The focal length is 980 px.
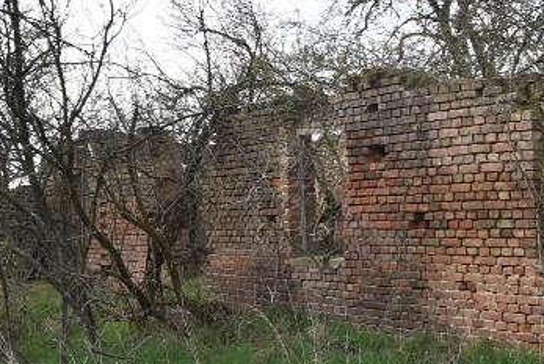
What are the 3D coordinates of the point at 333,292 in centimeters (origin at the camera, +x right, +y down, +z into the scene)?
(63, 113, 997)

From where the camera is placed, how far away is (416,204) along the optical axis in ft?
29.2

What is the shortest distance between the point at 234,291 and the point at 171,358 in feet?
7.07

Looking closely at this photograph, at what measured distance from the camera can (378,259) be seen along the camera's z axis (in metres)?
9.30

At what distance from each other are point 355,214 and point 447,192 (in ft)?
4.16

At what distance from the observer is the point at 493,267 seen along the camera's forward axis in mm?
8157

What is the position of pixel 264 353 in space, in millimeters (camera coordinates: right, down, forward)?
(-64, 1540, 8840)

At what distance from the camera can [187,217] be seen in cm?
1207

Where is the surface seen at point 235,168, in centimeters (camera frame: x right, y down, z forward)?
(-42, -16, 1170)

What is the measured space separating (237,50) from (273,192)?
283 cm

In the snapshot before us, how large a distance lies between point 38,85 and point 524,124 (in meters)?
4.71

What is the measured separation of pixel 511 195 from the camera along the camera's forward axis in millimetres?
7975

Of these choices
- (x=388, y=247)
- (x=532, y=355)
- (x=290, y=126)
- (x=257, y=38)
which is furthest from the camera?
(x=257, y=38)

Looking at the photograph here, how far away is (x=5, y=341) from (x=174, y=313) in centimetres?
659

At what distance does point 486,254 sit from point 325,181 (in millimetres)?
3075

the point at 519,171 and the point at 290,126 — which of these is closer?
the point at 519,171

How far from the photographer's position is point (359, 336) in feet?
30.2

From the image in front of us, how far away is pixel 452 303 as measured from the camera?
8543mm

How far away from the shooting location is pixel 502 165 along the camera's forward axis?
8.06 metres

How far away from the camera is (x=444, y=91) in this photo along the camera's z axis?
862 cm

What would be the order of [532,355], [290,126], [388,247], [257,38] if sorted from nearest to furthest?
1. [532,355]
2. [388,247]
3. [290,126]
4. [257,38]

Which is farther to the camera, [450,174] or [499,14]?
[499,14]

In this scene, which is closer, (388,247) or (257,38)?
(388,247)
